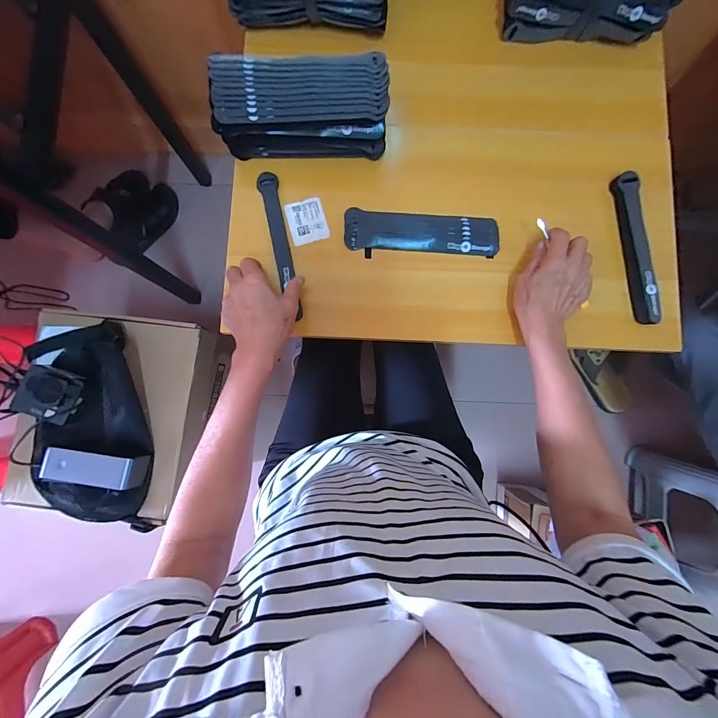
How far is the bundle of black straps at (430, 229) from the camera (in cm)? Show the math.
Edges: (343, 231), (499, 243)
Physical size ≈ 20.5 cm
Apparent size = √((499 - 343)² + (243 - 231)²) = 156 px
Focal length ≈ 340 px
Depth = focal length · physical size / apparent size = 340 · 20.5 / 156 = 44.7 cm
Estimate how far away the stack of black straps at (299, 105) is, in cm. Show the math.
Edges: (209, 104), (390, 101)
Physical size ≈ 22.4 cm
Apparent size = √((390 - 209)² + (104 - 101)²) = 181 px
Depth = focal length · physical size / apparent size = 340 · 22.4 / 181 = 42.1 cm
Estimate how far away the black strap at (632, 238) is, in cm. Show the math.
Edges: (622, 172), (649, 325)
Physical size ≈ 20.2 cm
Apparent size = √((649 - 622)² + (325 - 172)²) = 155 px
Depth = focal length · physical size / apparent size = 340 · 20.2 / 155 = 44.3 cm
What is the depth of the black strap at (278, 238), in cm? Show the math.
Edges: (264, 171), (287, 285)
Physical size ≈ 15.0 cm
Apparent size = √((287 - 264)² + (285 - 171)²) = 116 px
Depth = focal length · physical size / apparent size = 340 · 15.0 / 116 = 44.0 cm
